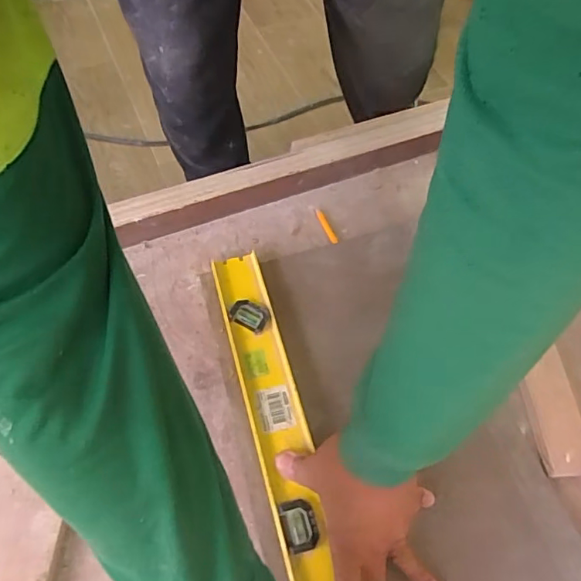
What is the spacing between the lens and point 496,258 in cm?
21.3

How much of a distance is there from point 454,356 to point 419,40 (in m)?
0.66

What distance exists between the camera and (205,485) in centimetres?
28.3

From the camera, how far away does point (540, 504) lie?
48.5 centimetres

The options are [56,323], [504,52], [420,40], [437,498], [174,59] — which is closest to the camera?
[504,52]

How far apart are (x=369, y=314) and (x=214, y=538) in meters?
0.35

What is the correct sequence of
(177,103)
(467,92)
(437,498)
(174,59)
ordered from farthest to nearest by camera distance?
1. (177,103)
2. (174,59)
3. (437,498)
4. (467,92)

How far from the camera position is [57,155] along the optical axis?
0.735ft

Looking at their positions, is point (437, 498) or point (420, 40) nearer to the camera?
point (437, 498)

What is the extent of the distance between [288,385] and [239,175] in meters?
0.27

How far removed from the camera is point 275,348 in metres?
0.55

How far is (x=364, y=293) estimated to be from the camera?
60.4 cm

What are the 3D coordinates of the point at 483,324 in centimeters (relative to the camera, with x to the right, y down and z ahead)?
(8.7, 1.6, 23.1)

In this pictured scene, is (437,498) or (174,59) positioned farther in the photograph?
(174,59)

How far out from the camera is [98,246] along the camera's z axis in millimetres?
238

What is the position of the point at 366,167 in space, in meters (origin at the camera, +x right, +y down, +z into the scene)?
(0.103, -0.166, 0.687)

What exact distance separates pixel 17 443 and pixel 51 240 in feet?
0.31

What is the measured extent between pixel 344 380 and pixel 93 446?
34.4 cm

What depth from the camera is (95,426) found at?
9.42 inches

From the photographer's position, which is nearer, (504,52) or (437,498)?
(504,52)

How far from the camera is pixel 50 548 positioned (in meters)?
0.44

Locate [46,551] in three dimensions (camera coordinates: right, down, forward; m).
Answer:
(-0.209, 0.224, 0.437)

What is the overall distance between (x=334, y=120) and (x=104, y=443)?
116.2 centimetres
